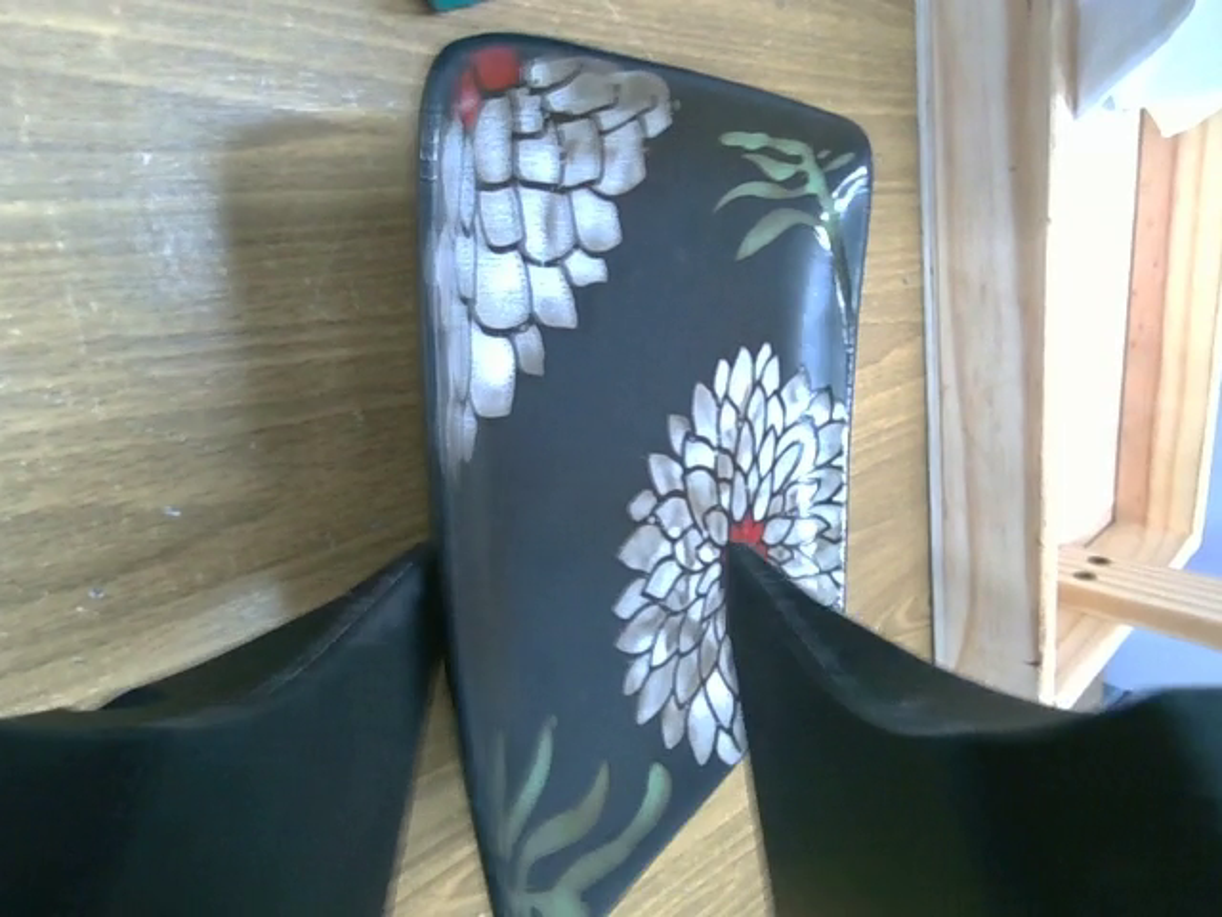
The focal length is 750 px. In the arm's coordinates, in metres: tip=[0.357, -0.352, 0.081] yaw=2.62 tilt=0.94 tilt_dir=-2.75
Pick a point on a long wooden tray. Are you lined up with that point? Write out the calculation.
Long wooden tray: at (984, 383)
Where the gripper would land, going straight down: (560, 552)
Offset right in the image ≈ 0.233 m
Offset up in the image ≈ 0.024 m
Image right, in the arm's axes = (cos(yaw), sin(yaw)) = (cos(2.62), sin(2.62)) = (-0.867, 0.498)
Image up, in the arm's axes = (-sin(yaw), cos(yaw)) = (-0.498, -0.867)
Move = offset right × image right + offset up × image up = 0.233 × (-0.867, 0.498) + 0.024 × (-0.498, -0.867) = (-0.214, 0.095) m
New position = tip + move = (0.357, -0.352) + (-0.214, 0.095) = (0.143, -0.257) m
Distance to move = √((-0.214)² + 0.095²) = 0.234 m
Lined up (within 0.02 m)? 0.234 ≥ 0.02, so no
